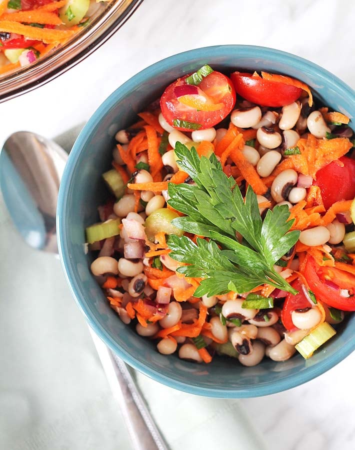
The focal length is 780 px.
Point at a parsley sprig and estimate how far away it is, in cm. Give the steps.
Location: (222, 228)
Endpoints: (175, 147), (292, 292)
Size in pixels = √((292 - 175)² + (292 - 147)²) = 186 px
True size ≈ 6.1 cm
Distance from the camera = focal length · true size / size in pixels = 780 · 6.1 / 186 = 25.6 cm
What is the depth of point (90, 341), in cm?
31.6
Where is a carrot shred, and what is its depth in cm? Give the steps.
Location: (289, 83)
Endpoints: (261, 72), (311, 93)
Size in pixels = √((311 - 261)² + (93 - 72)²) = 54 px
True size ≈ 1.9 cm
Distance from the camera = focal length · true size / size in pixels = 780 · 1.9 / 54 = 27.4 cm
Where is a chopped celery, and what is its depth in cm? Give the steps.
Location: (315, 339)
Endpoints: (299, 352), (331, 326)
Size in pixels = √((331 - 299)² + (352 - 326)²) = 41 px
True size ≈ 1.4 cm
Distance from the camera = focal length · true size / size in pixels = 780 · 1.4 / 41 = 26.6 cm
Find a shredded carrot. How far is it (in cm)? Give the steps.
Location: (153, 150)
Endpoints: (149, 125), (156, 173)
Size in pixels = √((156 - 149)² + (173 - 125)²) = 49 px
True size ≈ 1.7 cm
Distance from the camera = focal length · true size / size in pixels = 780 · 1.7 / 49 = 27.1 cm
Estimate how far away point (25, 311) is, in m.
0.314
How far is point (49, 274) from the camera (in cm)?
31.7
